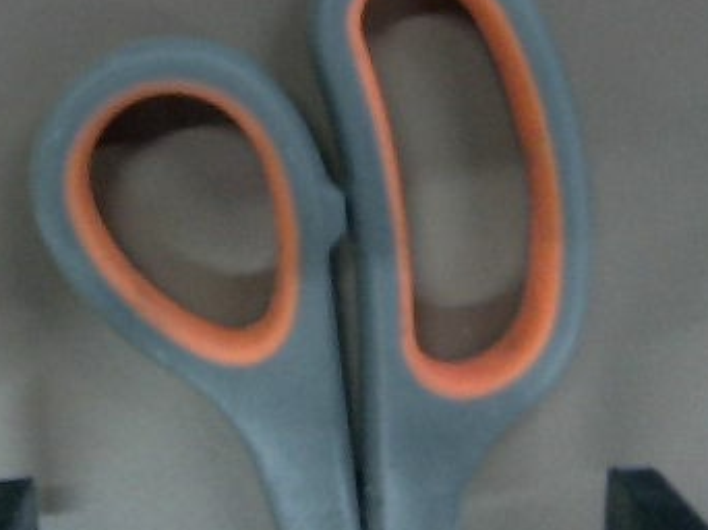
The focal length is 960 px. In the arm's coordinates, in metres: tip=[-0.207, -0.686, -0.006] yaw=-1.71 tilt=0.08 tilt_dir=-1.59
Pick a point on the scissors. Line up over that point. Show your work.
Scissors: at (367, 508)
Where the gripper would land: (316, 496)
Error right in the picture ≈ 0.006 m
Error up in the picture ≈ 0.005 m
Picture right, in the arm's axes = (cos(yaw), sin(yaw)) = (cos(-1.71), sin(-1.71)) = (-0.139, -0.990)
Picture up, in the arm's axes = (-sin(yaw), cos(yaw)) = (0.990, -0.139)
Move = error right × picture right + error up × picture up = 0.006 × (-0.139, -0.990) + 0.005 × (0.990, -0.139) = (0.004, -0.007) m
Goal = tip + move = (-0.207, -0.686) + (0.004, -0.007) = (-0.203, -0.693) m
Distance to move = √(0.004² + (-0.007)²) = 0.008 m
Lined up to begin with (within 0.02 m)? 0.008 < 0.02, so yes
